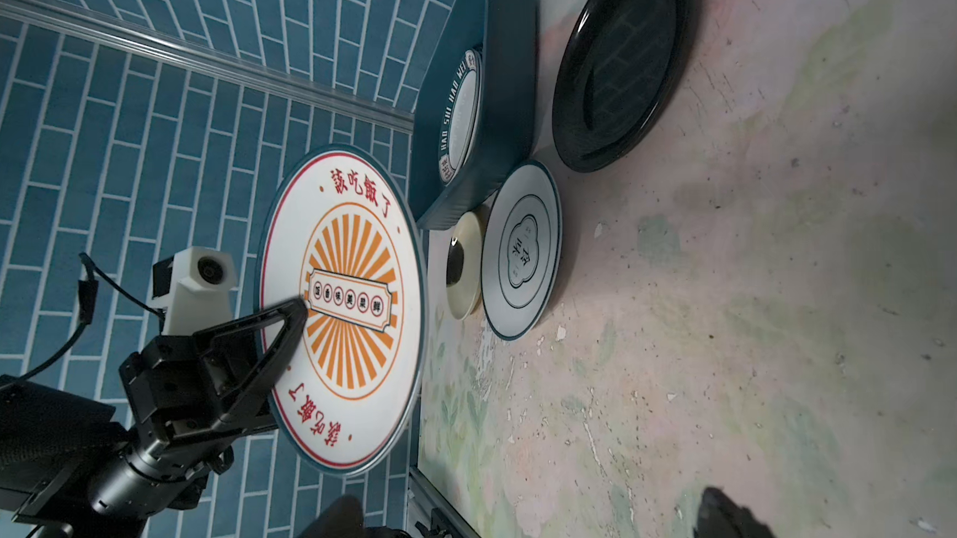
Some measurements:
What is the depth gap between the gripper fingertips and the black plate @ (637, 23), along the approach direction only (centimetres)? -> 27.5 centimetres
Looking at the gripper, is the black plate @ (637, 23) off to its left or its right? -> right
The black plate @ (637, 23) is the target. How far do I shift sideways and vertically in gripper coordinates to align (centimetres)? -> 9.0 centimetres to the right / 13.4 centimetres up
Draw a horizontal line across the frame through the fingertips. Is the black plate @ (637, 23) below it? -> no
